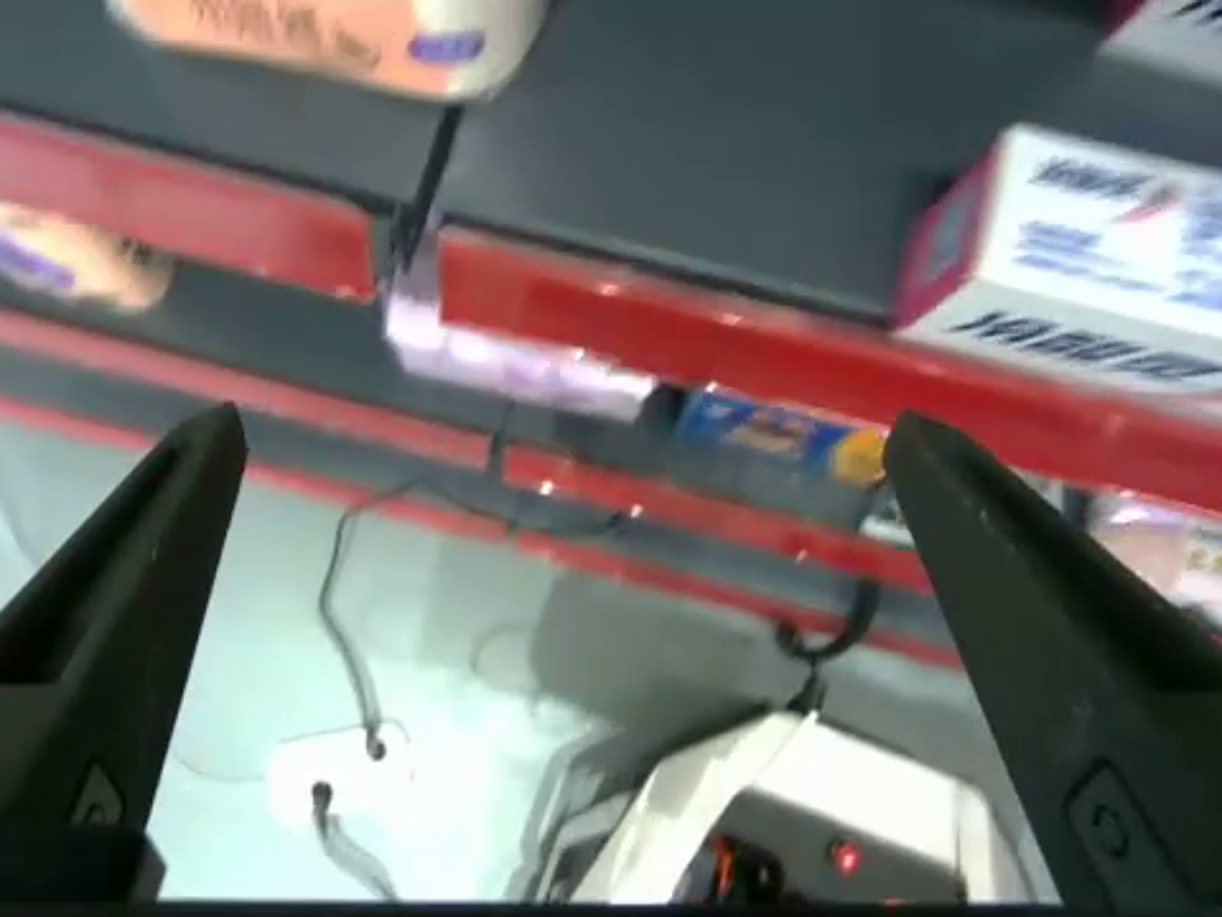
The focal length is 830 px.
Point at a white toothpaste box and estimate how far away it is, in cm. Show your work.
Pixel: (1146, 255)
Edges: (1105, 384), (1158, 156)
Apparent size = sqrt((1158 - 1105)^2 + (384 - 156)^2) = 234 px
Real size ≈ 6.4 cm
Distance = focal length * real size / apparent size = 830 * 6.4 / 234 = 22.7 cm
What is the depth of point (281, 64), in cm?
29.6
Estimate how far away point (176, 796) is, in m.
1.18
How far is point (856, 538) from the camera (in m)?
0.65
